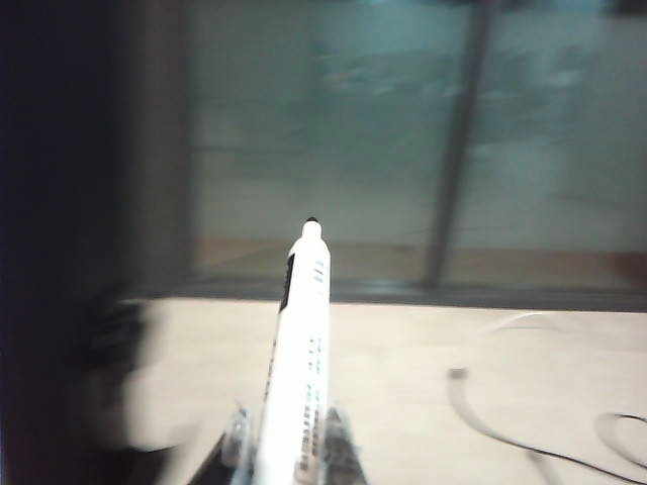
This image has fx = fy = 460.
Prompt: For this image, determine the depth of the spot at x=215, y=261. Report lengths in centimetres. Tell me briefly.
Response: Relative to the camera, the spot at x=215, y=261 sits at a depth of 196.7 centimetres.

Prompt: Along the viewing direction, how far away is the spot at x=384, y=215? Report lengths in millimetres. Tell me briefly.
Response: From the lens, the spot at x=384, y=215 is about 1962 millimetres away.

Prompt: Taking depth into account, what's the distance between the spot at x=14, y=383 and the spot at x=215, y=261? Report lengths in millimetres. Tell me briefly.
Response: As the crow flies, the spot at x=14, y=383 to the spot at x=215, y=261 is 1884 millimetres.

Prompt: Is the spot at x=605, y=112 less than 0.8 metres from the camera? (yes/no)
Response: No

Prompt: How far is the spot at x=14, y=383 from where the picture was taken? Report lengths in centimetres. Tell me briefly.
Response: Seen from the camera, the spot at x=14, y=383 lies at a depth of 12.7 centimetres.

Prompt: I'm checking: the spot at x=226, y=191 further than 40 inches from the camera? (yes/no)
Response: Yes

